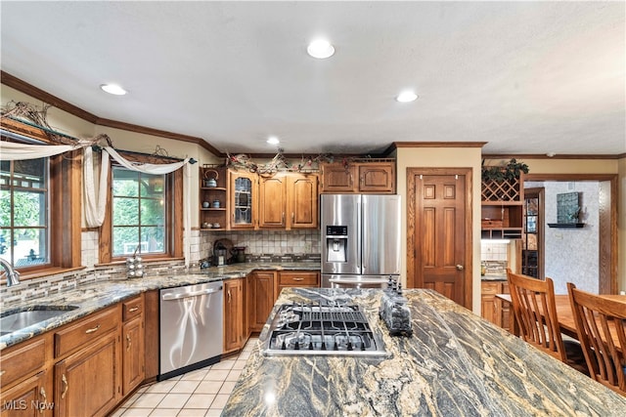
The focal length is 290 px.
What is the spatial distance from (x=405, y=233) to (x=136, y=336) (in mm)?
2967

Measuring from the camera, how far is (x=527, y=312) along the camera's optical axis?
6.89ft

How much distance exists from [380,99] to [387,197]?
4.70ft

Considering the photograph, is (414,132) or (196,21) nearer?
(196,21)

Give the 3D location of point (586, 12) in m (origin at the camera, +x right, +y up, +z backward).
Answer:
(1.23, 0.88, -1.31)

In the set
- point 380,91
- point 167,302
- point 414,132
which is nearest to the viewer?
point 380,91

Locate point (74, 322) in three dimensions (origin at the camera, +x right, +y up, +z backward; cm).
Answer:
(-148, -71, -181)

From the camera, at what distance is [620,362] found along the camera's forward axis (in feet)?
5.28

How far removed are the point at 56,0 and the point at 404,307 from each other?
211 cm

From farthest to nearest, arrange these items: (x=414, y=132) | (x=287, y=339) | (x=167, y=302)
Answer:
(x=414, y=132), (x=167, y=302), (x=287, y=339)

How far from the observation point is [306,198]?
3957mm

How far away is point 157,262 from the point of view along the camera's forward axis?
320 centimetres

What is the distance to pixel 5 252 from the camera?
2111mm

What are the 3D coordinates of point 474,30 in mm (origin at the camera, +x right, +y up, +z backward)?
(798, 878, -1440)

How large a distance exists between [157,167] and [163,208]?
0.52 m

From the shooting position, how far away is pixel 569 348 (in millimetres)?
2105

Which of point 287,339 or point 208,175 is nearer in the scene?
point 287,339

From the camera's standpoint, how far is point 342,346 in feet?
4.18

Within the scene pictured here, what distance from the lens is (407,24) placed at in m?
1.41

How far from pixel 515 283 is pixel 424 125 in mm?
1642

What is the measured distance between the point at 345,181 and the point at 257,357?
279 centimetres

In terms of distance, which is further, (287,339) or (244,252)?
(244,252)

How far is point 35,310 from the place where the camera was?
194 centimetres
